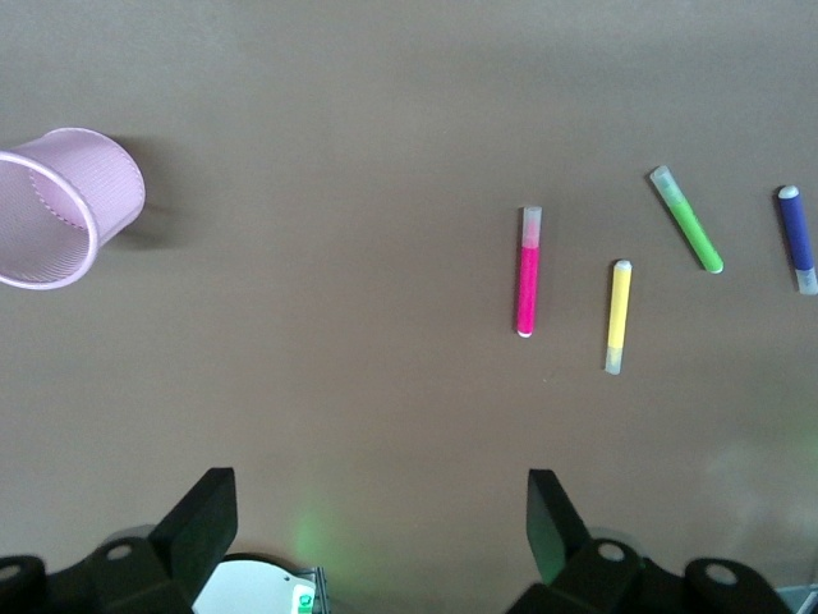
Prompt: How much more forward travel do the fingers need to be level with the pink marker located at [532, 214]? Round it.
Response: 28cm.

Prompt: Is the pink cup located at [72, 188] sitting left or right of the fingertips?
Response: Left.

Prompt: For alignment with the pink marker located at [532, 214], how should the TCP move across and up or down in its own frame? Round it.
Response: Right 12cm, up 12cm.

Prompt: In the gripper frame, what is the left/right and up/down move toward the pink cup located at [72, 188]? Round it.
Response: Left 20cm, up 13cm.

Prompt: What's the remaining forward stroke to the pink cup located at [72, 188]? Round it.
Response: 14cm.

